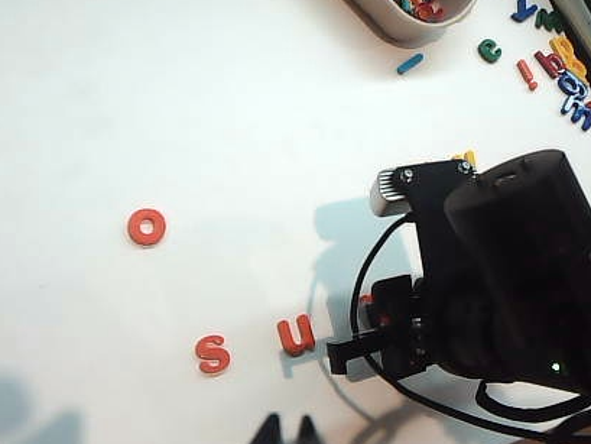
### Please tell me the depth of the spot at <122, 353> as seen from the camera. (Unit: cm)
42.6 centimetres

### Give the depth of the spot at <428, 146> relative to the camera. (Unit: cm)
55.4 centimetres

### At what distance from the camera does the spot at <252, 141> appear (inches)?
19.8 inches

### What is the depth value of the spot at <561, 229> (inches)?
10.6 inches

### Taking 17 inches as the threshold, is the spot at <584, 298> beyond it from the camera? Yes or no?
No

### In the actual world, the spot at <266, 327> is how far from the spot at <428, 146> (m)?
0.214 metres

